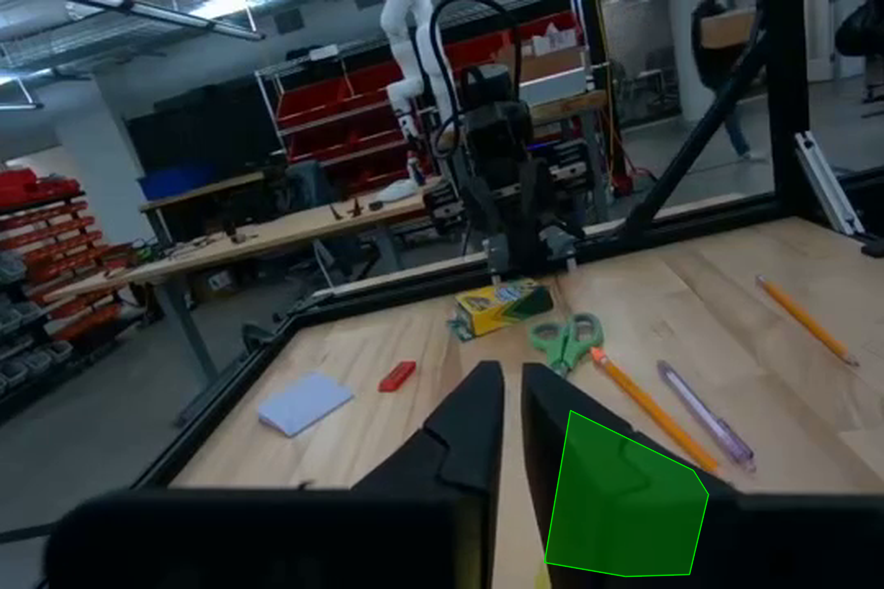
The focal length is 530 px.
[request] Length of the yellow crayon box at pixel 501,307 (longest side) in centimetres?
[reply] 12.7 centimeters.
